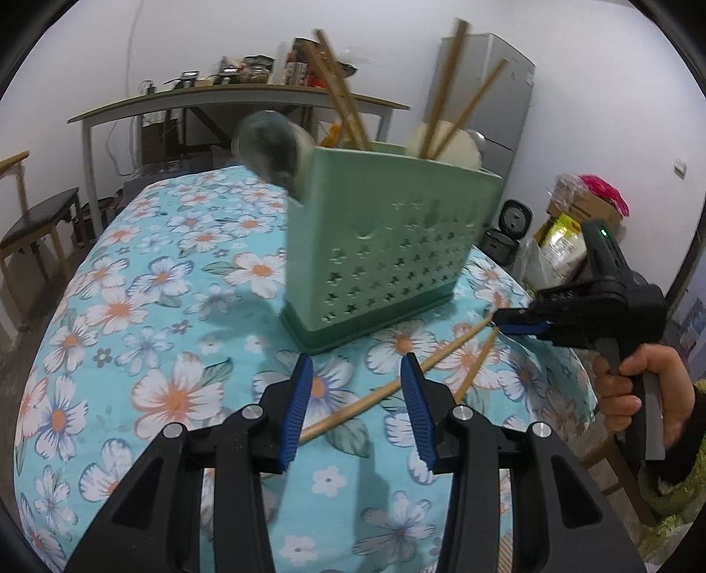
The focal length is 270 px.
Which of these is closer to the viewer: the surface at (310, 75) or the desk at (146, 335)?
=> The desk at (146, 335).
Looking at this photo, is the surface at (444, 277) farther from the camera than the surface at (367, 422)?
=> Yes.
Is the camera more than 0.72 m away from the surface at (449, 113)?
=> Yes.
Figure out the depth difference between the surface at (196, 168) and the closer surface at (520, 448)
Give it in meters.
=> 0.907 m.
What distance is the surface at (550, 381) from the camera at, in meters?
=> 0.205 m.
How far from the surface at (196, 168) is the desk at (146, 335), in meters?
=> 1.152 m.
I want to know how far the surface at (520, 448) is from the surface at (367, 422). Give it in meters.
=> 0.103 m.
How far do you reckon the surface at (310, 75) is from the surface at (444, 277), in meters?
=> 1.247 m.
